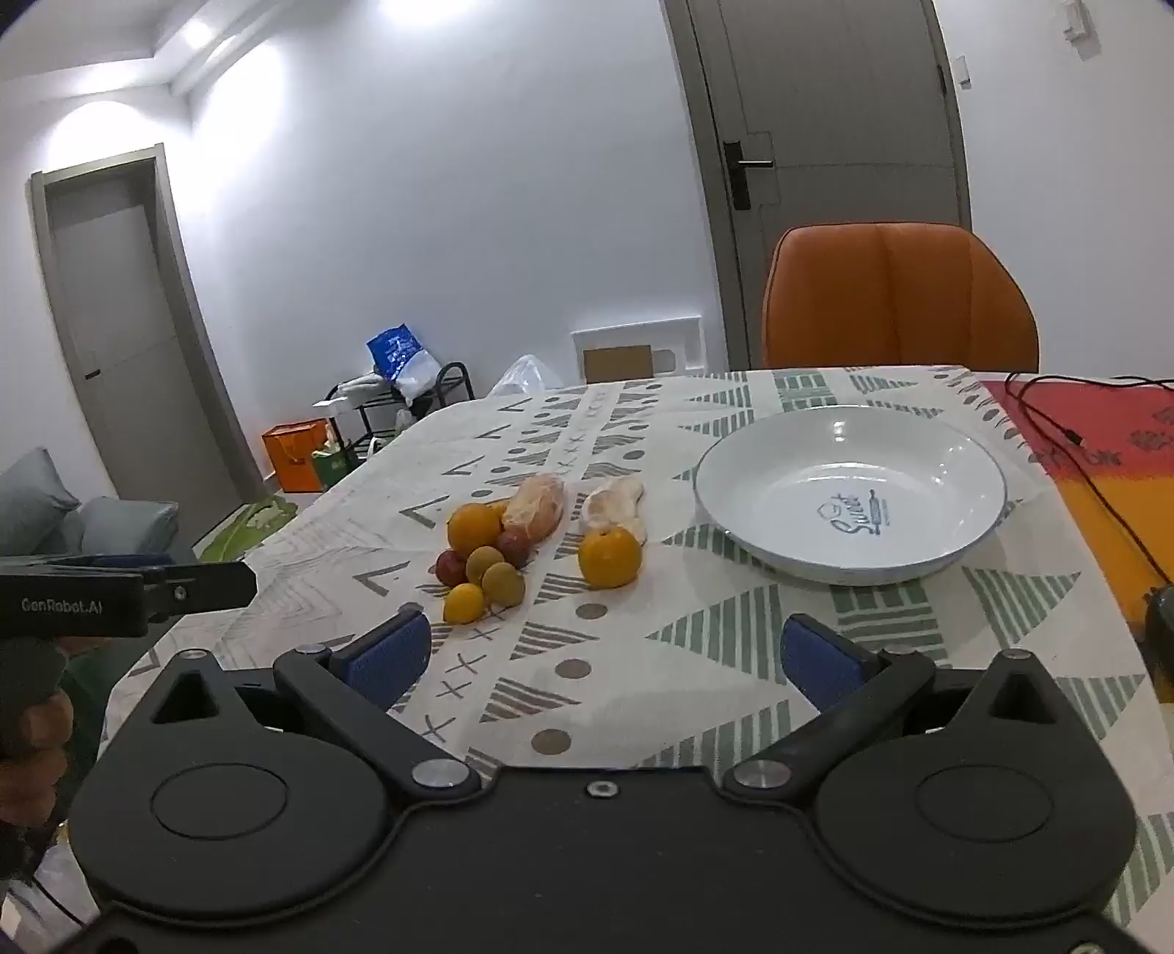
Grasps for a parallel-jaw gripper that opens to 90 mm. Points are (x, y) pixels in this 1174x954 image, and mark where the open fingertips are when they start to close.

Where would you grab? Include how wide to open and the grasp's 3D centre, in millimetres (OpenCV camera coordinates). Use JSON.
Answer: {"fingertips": [[441, 543], [552, 545]], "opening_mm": 90, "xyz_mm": [-77, 42, 377]}

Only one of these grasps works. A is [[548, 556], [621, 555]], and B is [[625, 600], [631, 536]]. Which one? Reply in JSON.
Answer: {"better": "B", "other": "finger_hits_object"}

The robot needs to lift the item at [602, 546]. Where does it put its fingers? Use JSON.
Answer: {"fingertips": [[573, 571], [651, 565]]}

